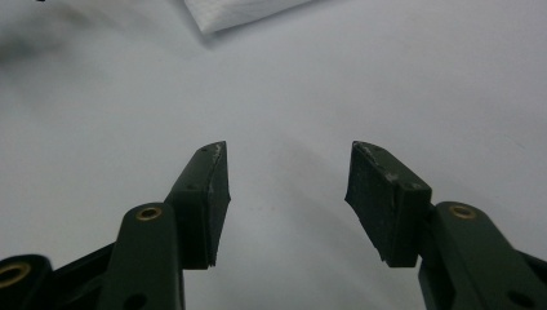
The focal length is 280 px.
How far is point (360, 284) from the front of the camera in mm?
128

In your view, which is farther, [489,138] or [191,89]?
[191,89]

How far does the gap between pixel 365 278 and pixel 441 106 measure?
108mm

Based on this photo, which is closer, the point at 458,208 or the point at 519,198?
the point at 458,208

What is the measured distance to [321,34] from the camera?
214 millimetres

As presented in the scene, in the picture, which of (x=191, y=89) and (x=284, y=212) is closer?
(x=284, y=212)

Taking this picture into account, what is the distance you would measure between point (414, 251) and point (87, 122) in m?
0.24

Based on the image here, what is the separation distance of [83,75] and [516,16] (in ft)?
1.11

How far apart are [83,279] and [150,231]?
1.9cm

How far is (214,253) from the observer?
0.08 meters

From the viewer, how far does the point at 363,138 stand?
16.3 centimetres

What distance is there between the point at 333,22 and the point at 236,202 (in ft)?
0.52

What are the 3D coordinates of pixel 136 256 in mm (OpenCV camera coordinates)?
(-28, 21, 57)

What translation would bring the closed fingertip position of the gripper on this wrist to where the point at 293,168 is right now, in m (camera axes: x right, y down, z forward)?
(0.003, 0.001, 0.051)

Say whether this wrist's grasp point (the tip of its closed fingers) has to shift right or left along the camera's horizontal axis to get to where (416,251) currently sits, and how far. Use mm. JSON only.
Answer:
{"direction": "right", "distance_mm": 29}

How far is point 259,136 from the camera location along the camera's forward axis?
0.18 m

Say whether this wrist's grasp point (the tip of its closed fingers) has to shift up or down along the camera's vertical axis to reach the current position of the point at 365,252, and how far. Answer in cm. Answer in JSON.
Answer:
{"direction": "down", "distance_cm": 4.0}

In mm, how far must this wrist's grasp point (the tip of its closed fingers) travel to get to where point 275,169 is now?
53

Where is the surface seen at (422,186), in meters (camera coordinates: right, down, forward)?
(0.038, 0.008, 0.070)

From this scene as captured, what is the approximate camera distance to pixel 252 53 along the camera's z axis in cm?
21.9

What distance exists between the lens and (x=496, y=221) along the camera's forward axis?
12.9 cm

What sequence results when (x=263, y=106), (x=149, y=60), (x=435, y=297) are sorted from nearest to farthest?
(x=435, y=297) → (x=263, y=106) → (x=149, y=60)

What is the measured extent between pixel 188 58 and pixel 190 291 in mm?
175

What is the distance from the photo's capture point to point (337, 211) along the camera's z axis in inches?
5.74

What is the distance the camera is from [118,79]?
0.777 ft

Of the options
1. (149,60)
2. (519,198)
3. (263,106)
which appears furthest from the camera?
(149,60)

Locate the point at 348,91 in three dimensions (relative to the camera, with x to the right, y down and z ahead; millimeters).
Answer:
(49, -41, 182)
